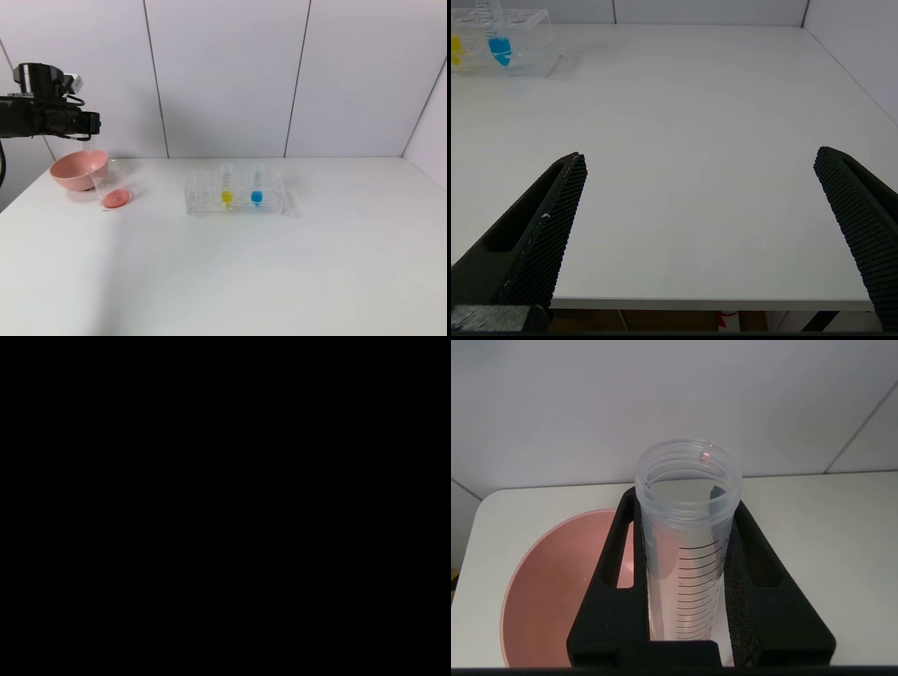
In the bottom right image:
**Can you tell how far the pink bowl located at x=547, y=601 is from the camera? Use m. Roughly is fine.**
0.25 metres, roughly.

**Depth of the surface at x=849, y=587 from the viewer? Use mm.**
It's 287 millimetres away.

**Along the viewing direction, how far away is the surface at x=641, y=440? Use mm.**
It's roughly 266 millimetres from the lens.

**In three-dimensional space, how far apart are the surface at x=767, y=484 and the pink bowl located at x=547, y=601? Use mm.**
Roughly 246 millimetres in a straight line.

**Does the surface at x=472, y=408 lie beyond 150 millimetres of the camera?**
yes

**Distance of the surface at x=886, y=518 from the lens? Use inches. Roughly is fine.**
It's roughly 12 inches from the lens.

